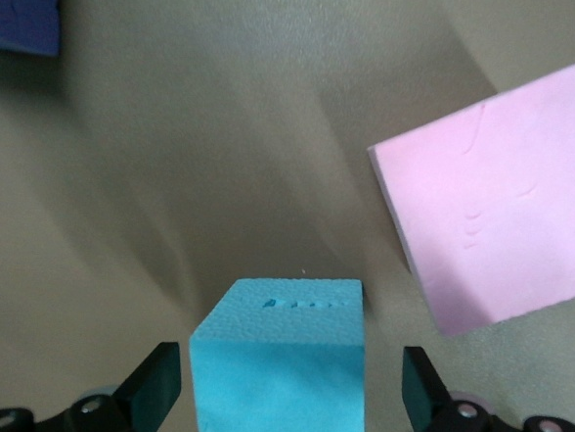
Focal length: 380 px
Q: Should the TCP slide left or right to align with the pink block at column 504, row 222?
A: right
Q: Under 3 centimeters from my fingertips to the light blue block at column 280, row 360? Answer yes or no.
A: no
